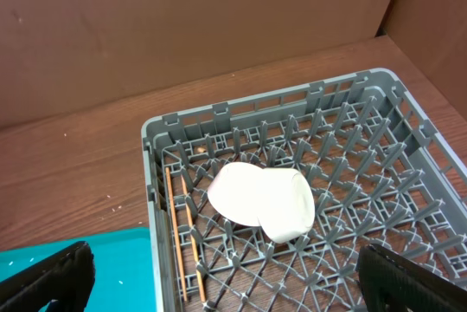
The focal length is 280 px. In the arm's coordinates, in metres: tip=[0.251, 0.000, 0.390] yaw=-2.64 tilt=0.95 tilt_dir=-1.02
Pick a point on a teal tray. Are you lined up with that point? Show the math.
Teal tray: pixel (123, 293)
Spot straight below the gripper: (243, 303)
Gap right in the image ≈ -0.198 m
Gap up in the image ≈ 0.014 m
Image right, in the arm's axes = (cos(yaw), sin(yaw)) = (cos(-2.64), sin(-2.64)) = (-0.877, -0.481)
Image up, in the arm's axes = (-sin(yaw), cos(yaw)) = (0.481, -0.877)
Move = gap right * image right + gap up * image up = -0.198 * (-0.877, -0.481) + 0.014 * (0.481, -0.877) = (0.180, 0.083) m
Target = tip + move = (0.251, 0.000) + (0.180, 0.083) = (0.431, 0.083) m
Length of the move = sqrt(0.180^2 + 0.083^2) = 0.198 m
Lined up (within 0.02 m)? 0.198 >= 0.02, so no
